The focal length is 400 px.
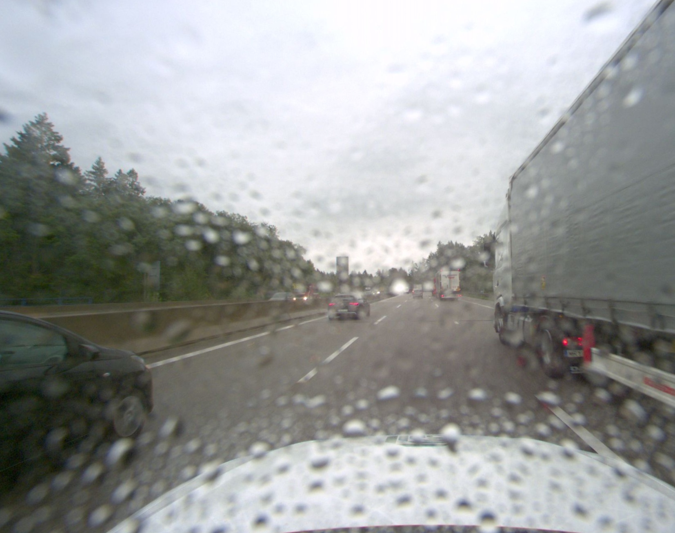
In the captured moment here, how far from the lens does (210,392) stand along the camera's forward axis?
6357 millimetres

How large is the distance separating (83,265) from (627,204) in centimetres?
7216

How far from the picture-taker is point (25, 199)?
218ft

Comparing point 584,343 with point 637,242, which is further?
point 584,343

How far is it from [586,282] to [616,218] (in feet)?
4.53

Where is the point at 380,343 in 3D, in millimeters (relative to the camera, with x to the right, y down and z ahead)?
(1333, 2160, 11134)

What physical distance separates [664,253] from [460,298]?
155 feet

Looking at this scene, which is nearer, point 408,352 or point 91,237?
point 408,352

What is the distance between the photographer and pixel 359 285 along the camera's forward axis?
18853 mm

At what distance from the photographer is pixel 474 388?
18.2 feet

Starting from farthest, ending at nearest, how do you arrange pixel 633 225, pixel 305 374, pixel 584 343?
1. pixel 305 374
2. pixel 584 343
3. pixel 633 225

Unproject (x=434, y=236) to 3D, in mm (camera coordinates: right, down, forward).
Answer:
(12604, -3729, 48925)

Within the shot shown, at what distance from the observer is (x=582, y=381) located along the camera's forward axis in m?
4.75

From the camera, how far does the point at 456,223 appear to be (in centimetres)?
4812

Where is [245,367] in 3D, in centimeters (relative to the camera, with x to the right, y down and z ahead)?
(-168, 197, 814)

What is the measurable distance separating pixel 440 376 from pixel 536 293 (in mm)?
2293

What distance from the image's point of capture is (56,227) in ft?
204

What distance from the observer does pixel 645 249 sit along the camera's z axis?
10.6ft

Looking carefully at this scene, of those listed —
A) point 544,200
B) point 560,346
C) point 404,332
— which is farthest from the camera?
point 404,332

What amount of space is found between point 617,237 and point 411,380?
3.83m

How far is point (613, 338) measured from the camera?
3.91 metres

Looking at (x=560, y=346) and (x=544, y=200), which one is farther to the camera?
(x=544, y=200)

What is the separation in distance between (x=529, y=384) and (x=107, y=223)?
72.1 m
